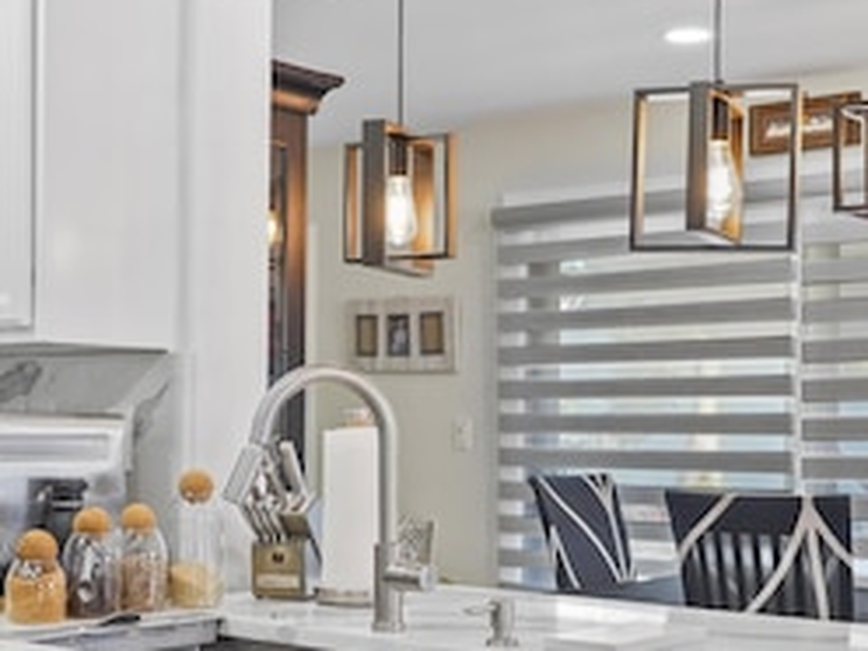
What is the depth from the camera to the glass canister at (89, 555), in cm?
263.1
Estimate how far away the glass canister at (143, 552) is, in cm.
265.6
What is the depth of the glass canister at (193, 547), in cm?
275.6
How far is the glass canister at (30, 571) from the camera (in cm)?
257.0
